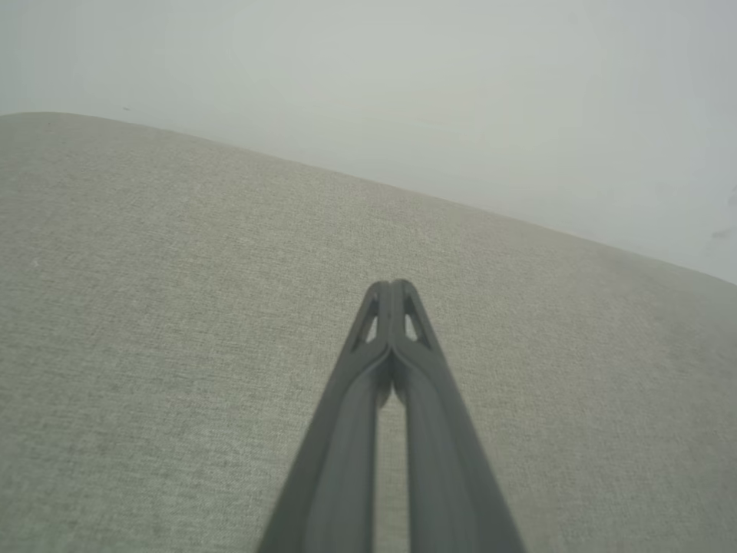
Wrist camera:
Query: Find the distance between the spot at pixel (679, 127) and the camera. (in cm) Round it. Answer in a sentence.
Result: The spot at pixel (679, 127) is at a depth of 57 centimeters.
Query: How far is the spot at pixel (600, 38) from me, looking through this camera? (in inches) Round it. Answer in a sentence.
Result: Relative to the camera, the spot at pixel (600, 38) sits at a depth of 20 inches.
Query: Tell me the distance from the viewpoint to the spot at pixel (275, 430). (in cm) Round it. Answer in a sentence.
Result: The z-distance from the camera to the spot at pixel (275, 430) is 20 centimeters.
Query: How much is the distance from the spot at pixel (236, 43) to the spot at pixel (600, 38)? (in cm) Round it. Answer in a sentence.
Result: Taking depth into account, the spot at pixel (236, 43) and the spot at pixel (600, 38) are 54 centimeters apart.
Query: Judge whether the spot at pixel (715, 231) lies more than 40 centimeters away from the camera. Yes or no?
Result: yes
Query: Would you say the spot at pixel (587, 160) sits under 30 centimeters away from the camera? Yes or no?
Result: no
